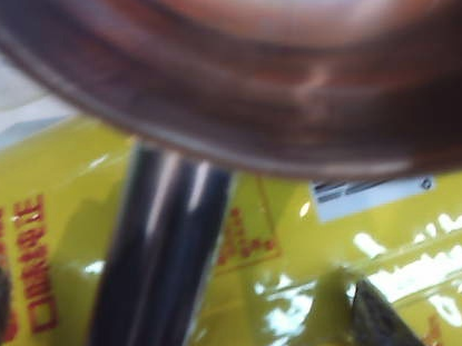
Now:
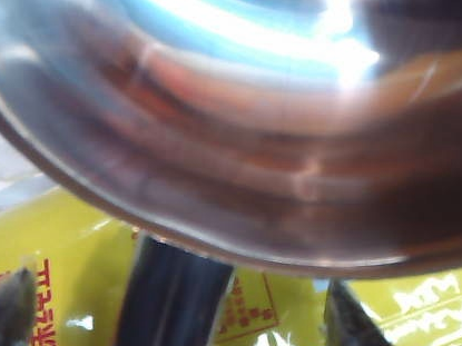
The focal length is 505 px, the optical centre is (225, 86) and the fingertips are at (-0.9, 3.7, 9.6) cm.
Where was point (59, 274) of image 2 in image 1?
[53, 211]
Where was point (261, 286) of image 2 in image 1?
[262, 215]
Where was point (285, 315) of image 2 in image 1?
[287, 245]
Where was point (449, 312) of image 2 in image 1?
[459, 244]
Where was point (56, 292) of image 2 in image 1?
[50, 227]
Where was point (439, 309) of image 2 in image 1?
[448, 241]
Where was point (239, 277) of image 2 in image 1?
[239, 207]
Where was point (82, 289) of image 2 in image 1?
[78, 226]
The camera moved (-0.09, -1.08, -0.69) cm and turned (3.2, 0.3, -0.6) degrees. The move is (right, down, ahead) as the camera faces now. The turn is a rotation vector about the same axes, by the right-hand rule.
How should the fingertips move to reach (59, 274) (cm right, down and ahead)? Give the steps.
Same point in image 1: (53, 211)
Lens distortion: small
Corrected for the turn = (53, 211) rotated by (-3.2, -0.3, 0.6) degrees = (46, 240)
Parallax in y = 240 - 274 = -34 px
Pixels from centre = 240 - 86 = 154 px
Depth = (focal length × move down - pixels from centre × move ahead) / parallax = (505 × (-1.08) - 154 × (-0.69)) / (-34) = (-545.4 - (-106.26)) / (-34) = -439.14 / (-34) = 12.9 cm
Right of the camera = (x - centre x) × depth / focal length = (59 - 225) × 12.9 / 505 = -4.2 cm
Down from the camera = (y - centre y) × depth / focal length = (274 - 86) × 12.9 / 505 = 4.8 cm
From the fingertips = (right, down, depth) - fingertips = (-4.2, 4.8, 12.9) - (-0.9, 3.7, 9.6) = (-3.3, 1.1, 3.3) cm
Would the fingertips close on that exact spot? no
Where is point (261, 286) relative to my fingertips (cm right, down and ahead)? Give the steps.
Same point in image 1: (262, 215)
Lens distortion: small
Corrected for the turn = (262, 215) rotated by (-3.2, -0.3, 0.6) degrees = (258, 246)
Parallax in y = 246 - 286 = -40 px
Pixels from centre = 246 - 86 = 160 px
Depth = (focal length × move down - pixels from centre × move ahead) / parallax = (505 × (-1.08) - 160 × (-0.69)) / (-40) = (-545.4 - (-110.4)) / (-40) = -435 / (-40) = 10.9 cm
Right of the camera = (x - centre x) × depth / focal length = (261 - 225) × 10.9 / 505 = 0.8 cm
Down from the camera = (y - centre y) × depth / focal length = (286 - 86) × 10.9 / 505 = 4.3 cm
From the fingertips = (right, down, depth) - fingertips = (0.8, 4.3, 10.9) - (-0.9, 3.7, 9.6) = (1.7, 0.6, 1.3) cm
Would the fingertips close on that exact spot? maybe
